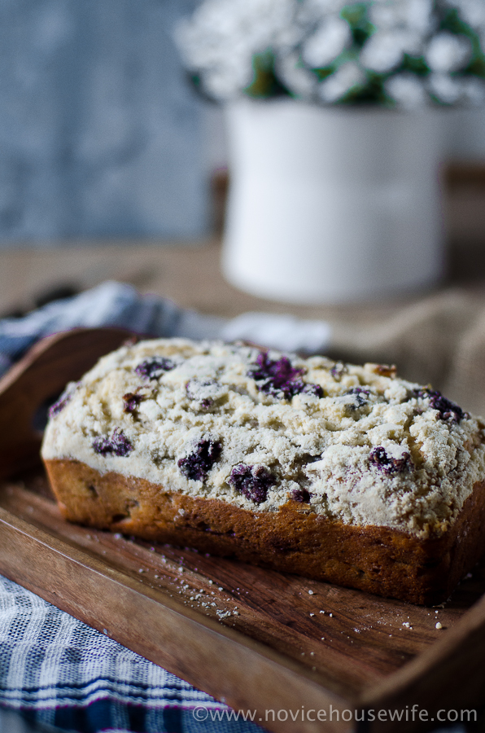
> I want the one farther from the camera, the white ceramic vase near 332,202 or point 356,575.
The white ceramic vase near 332,202
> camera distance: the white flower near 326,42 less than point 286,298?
Yes
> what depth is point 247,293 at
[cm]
76.8 centimeters
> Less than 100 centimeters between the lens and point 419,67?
Yes
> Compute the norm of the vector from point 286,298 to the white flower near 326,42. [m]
0.180 meters
